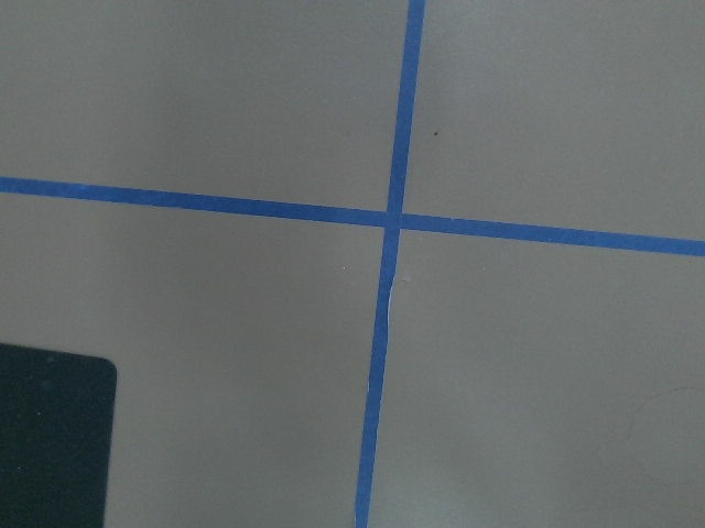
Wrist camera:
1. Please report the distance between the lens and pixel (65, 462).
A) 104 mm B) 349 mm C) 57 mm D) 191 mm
B
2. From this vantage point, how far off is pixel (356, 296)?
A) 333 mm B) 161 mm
A
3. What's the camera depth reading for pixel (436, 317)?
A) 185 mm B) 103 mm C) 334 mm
C
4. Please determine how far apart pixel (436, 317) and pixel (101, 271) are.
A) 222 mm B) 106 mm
A
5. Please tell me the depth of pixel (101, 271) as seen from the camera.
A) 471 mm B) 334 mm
B
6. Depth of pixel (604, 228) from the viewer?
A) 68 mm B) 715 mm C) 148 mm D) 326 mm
D
